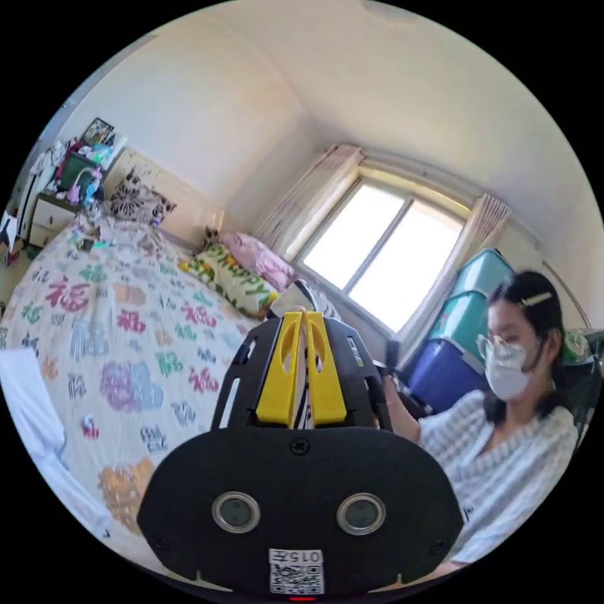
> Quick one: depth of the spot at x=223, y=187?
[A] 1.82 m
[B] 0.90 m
[A]
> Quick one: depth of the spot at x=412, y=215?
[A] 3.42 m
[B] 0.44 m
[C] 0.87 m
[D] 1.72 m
[D]
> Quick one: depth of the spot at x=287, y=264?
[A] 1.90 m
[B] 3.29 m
[A]
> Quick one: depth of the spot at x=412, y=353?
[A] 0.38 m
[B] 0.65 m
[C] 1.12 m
[C]
